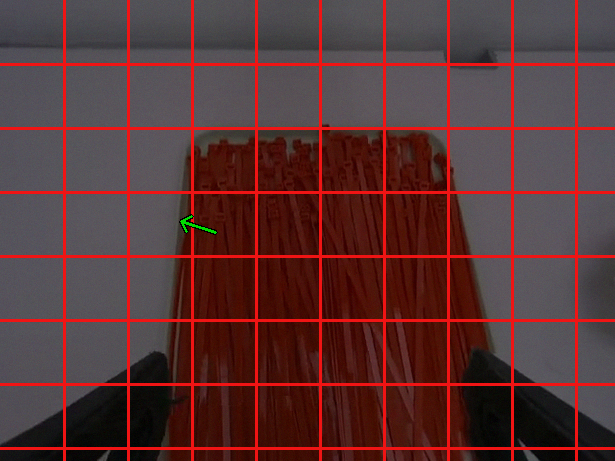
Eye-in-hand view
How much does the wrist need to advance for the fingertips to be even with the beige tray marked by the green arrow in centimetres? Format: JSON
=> {"value_cm": 23.7}
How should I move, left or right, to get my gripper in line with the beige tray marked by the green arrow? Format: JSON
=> {"value": "left"}
